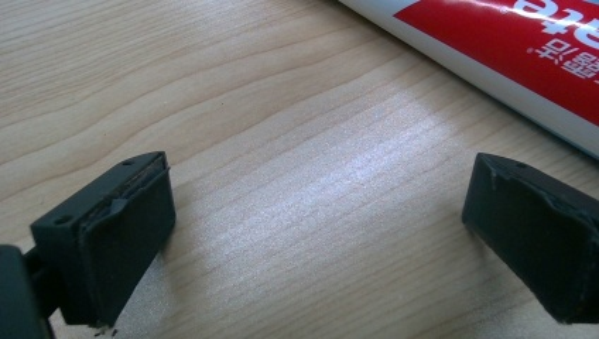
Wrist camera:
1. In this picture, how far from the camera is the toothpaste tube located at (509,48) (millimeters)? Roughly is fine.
99 mm
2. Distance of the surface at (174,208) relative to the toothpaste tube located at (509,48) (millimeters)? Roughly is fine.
121 mm
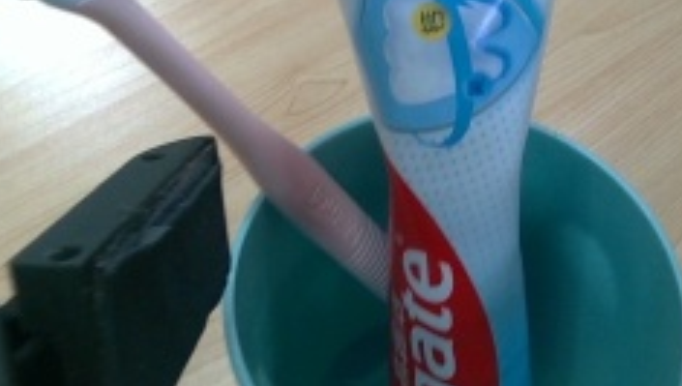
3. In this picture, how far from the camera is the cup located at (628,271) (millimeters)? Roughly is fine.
130 mm
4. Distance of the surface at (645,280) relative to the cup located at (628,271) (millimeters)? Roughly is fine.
7 mm
